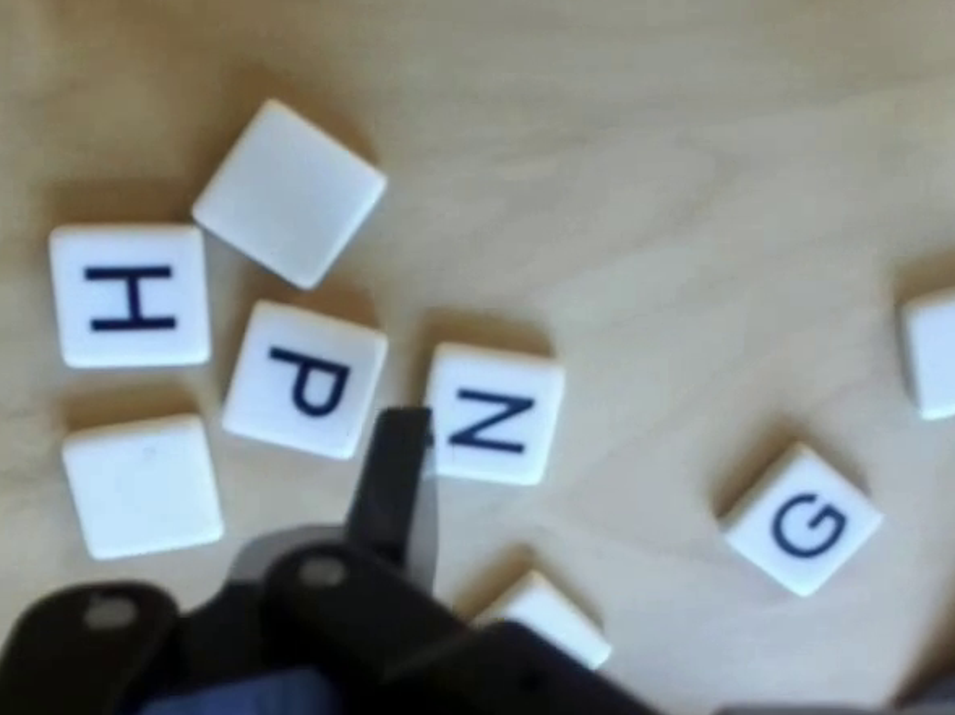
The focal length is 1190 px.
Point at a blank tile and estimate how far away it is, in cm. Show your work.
Location: (137, 466)
Endpoints: (73, 499), (212, 476)
Size in the image = sqrt((212 - 73)^2 + (499 - 476)^2) = 141 px
True size: about 1.9 cm
Depth = focal length * true size / size in the image = 1190 * 1.9 / 141 = 16.0 cm
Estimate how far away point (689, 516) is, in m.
0.183
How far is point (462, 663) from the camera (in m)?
0.094
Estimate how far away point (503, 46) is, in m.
0.155
